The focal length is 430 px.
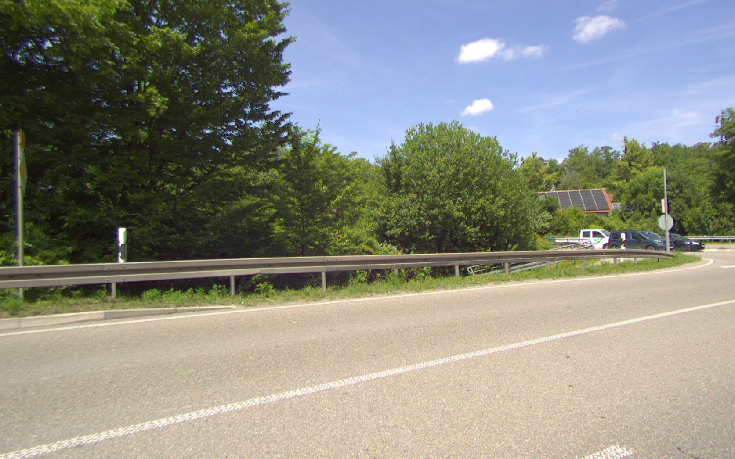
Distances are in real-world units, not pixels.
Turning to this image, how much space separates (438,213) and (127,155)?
14.3m

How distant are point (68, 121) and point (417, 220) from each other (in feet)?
50.1

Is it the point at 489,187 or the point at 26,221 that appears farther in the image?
the point at 489,187

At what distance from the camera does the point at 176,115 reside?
10639mm

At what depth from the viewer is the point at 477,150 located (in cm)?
2170

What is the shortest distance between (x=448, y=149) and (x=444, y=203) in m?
4.18

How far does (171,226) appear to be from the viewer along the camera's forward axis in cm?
987

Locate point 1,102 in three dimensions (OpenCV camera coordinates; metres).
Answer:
(-7.12, -2.37, 8.19)

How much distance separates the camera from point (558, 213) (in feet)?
192

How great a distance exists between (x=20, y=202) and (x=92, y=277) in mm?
3046

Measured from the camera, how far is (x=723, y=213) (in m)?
47.5

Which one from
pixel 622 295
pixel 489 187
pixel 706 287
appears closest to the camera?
pixel 622 295

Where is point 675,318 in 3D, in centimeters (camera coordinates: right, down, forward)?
(497, 137, 713)

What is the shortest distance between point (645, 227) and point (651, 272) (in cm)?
4339

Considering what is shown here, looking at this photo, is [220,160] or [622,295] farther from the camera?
[220,160]

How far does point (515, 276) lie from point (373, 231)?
39.7ft

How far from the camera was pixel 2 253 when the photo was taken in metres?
7.46

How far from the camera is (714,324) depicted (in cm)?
661

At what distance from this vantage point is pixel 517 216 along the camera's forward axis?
22786 mm

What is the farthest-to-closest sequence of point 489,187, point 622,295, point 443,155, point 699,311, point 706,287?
1. point 489,187
2. point 443,155
3. point 706,287
4. point 622,295
5. point 699,311

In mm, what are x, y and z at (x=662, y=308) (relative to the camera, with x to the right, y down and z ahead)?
(5255, 1347, 7862)

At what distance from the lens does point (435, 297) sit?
8.52 m
